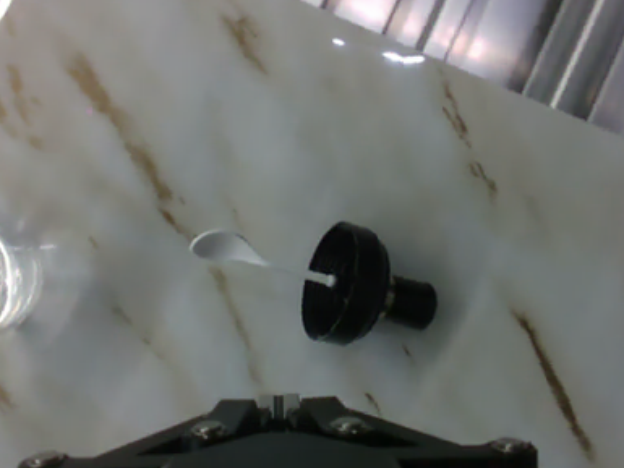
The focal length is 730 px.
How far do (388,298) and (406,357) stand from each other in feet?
0.165

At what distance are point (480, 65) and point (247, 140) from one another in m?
0.145

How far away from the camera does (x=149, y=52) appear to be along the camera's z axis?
1.431ft

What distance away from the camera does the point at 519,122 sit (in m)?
0.430

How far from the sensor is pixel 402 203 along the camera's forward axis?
0.430 m

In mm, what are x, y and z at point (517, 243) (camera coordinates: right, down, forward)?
(119, 5, 428)

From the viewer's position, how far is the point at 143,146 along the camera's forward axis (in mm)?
435

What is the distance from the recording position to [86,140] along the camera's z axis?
436 mm

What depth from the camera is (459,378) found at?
1.404ft

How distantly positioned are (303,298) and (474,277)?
0.100 meters

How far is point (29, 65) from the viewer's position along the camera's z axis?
43.8 centimetres

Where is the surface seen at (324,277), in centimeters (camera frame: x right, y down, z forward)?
(0.7, 2.3, 39.3)

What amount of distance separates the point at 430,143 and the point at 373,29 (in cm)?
7.6

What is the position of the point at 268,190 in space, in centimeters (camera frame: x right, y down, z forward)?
(-2.6, -2.6, 43.2)

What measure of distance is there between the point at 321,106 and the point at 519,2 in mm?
132

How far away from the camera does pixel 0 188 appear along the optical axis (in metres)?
0.437

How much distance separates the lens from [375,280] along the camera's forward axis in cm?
37.1

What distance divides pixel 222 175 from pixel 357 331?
127mm
